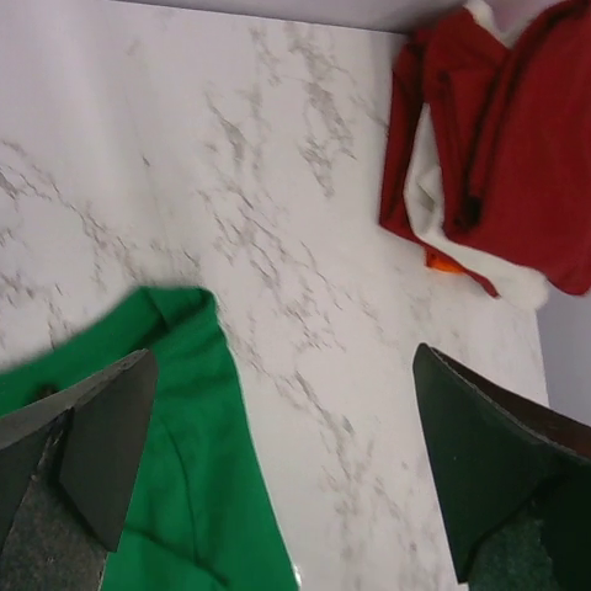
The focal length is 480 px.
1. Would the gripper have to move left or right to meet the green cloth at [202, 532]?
It's left for the green cloth at [202, 532].
